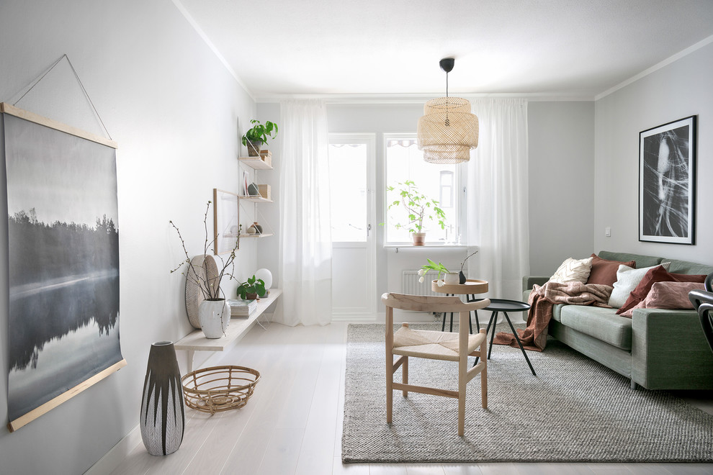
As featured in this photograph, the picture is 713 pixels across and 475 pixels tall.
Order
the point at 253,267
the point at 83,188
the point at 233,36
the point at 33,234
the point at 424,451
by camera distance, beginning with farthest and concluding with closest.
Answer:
the point at 253,267
the point at 233,36
the point at 424,451
the point at 83,188
the point at 33,234

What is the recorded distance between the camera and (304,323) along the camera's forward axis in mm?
4863

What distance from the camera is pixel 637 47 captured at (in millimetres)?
3609

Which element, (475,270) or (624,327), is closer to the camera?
(624,327)

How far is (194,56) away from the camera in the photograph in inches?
124

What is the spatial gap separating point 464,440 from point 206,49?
3.28 m

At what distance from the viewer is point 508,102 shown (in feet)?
16.2

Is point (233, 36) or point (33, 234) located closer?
point (33, 234)

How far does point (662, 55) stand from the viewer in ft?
12.5

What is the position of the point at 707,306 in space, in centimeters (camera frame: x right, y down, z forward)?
(106, 21, 132)

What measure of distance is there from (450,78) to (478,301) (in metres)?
2.86

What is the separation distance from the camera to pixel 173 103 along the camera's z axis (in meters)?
2.77

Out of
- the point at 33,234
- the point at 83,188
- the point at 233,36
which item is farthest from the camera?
the point at 233,36

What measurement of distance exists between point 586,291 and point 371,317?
2305 mm

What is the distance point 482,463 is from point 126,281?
1935 millimetres

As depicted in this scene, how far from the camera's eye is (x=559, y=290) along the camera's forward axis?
3869mm

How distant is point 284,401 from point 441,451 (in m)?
1.09

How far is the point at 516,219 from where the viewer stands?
491cm

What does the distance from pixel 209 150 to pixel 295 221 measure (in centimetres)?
160

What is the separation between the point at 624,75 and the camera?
4332mm

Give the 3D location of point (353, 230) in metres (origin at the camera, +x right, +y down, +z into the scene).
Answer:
(-0.04, -0.08, 5.11)

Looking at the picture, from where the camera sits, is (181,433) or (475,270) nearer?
(181,433)

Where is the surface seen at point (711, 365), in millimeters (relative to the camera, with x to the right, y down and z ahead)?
(2213, 802, 2715)
